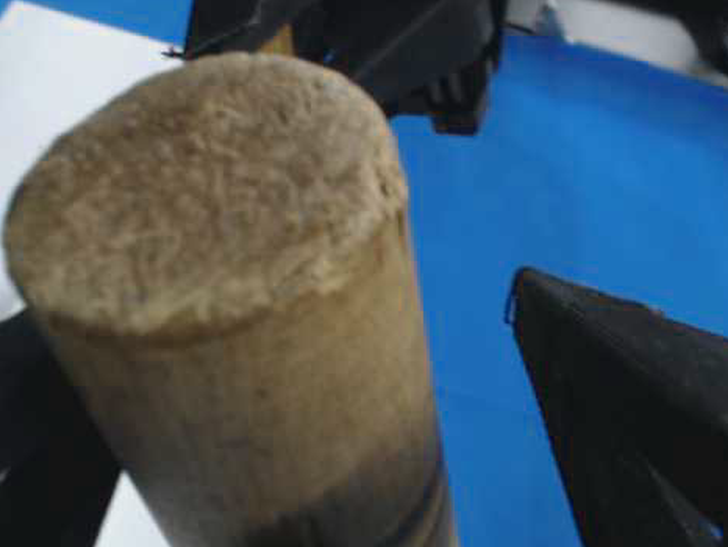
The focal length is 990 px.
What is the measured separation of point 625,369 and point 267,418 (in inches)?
1.78

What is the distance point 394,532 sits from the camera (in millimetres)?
118

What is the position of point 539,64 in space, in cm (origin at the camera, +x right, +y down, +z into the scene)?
(12.2, -14.5, 69.2)

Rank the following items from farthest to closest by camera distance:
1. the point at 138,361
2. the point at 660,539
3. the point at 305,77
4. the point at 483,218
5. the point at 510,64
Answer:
the point at 510,64, the point at 483,218, the point at 660,539, the point at 305,77, the point at 138,361

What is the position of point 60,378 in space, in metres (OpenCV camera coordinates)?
(-0.036, 0.013, 0.118)

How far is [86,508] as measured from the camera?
0.432 ft

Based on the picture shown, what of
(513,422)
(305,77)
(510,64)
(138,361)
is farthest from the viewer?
(510,64)

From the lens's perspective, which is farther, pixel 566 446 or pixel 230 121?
pixel 566 446

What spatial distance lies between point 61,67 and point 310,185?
0.484 metres

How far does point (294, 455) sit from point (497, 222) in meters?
0.464

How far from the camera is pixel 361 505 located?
10.9 centimetres

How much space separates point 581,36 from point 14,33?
41.7 cm

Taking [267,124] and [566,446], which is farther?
[566,446]

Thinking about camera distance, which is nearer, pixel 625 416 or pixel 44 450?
pixel 625 416

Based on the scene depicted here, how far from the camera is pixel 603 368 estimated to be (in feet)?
0.399

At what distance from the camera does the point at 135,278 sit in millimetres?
85

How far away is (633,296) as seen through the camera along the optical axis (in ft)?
1.771

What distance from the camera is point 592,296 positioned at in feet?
0.472

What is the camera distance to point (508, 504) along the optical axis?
1.367 feet

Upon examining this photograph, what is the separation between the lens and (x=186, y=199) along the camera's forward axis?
92 mm

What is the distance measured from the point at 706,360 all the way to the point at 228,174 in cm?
5.8

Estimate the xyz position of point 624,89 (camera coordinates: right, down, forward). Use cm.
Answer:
(18.2, -12.9, 70.0)
